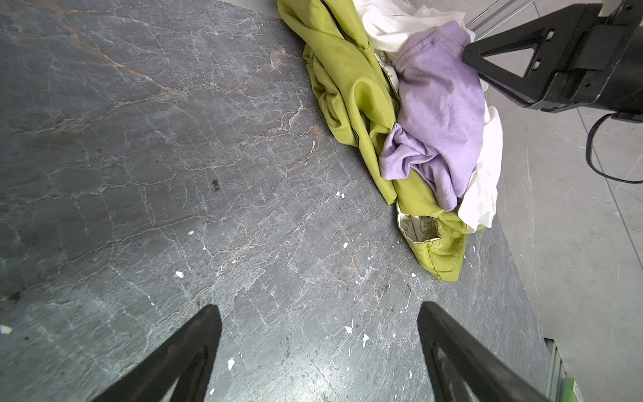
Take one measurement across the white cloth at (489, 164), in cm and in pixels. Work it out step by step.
Physical size ≈ 17.5 cm
Endpoints: (471, 231), (501, 124)
Size in pixels = √((501 - 471)² + (231 - 124)²) = 111 px
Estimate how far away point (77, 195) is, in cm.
13.4
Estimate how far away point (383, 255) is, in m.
0.275
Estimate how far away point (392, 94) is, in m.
0.264
